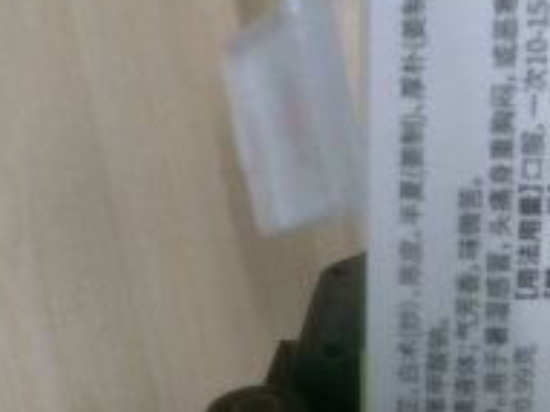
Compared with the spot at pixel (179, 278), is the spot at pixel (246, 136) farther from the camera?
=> No.
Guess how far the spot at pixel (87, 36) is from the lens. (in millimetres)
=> 292 millimetres.
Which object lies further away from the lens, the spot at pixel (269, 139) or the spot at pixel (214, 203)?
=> The spot at pixel (214, 203).
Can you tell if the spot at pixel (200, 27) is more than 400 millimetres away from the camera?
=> No.
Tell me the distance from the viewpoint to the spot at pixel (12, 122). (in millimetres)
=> 296 millimetres.
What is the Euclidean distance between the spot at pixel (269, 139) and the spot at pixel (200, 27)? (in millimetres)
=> 90 millimetres.
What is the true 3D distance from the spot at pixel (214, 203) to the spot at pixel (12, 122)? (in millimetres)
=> 90 millimetres.
